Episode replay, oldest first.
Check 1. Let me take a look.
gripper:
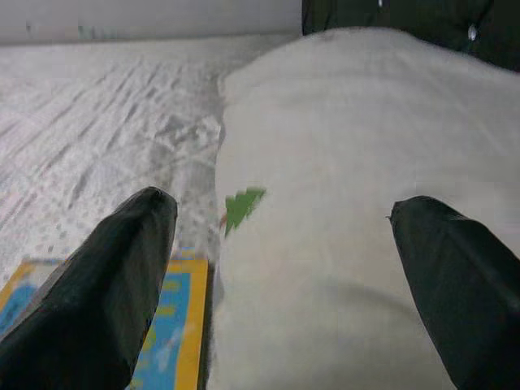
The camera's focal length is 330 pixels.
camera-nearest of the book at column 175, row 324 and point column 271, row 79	the book at column 175, row 324
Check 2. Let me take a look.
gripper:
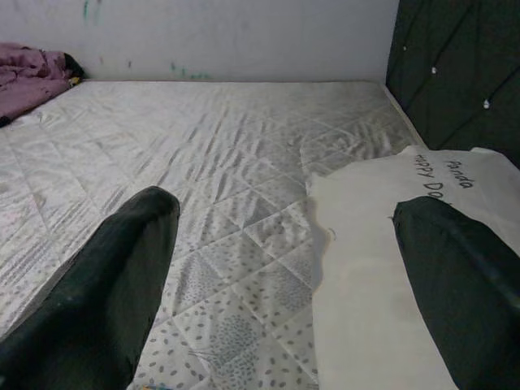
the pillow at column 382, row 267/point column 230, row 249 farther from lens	point column 230, row 249
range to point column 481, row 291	2.6 in
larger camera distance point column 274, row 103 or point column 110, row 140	point column 274, row 103
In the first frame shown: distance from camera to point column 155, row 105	28.8 in
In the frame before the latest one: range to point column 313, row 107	11.2 in
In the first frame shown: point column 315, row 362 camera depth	6.6 in
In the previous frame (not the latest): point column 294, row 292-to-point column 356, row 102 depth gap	3.2 in
